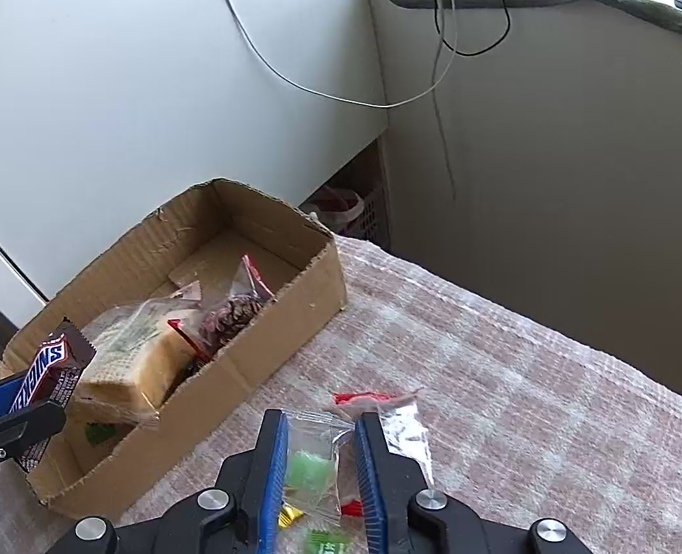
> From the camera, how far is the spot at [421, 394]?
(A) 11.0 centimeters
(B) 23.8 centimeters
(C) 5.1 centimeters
B
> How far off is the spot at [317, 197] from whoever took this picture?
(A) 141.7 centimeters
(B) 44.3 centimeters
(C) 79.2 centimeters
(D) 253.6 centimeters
C
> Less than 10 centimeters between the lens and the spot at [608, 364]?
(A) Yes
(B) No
B
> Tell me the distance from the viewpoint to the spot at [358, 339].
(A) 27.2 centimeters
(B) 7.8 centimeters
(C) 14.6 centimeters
A
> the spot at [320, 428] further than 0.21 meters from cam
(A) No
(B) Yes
A
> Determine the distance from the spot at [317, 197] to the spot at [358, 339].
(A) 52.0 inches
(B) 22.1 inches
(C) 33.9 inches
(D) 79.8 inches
B
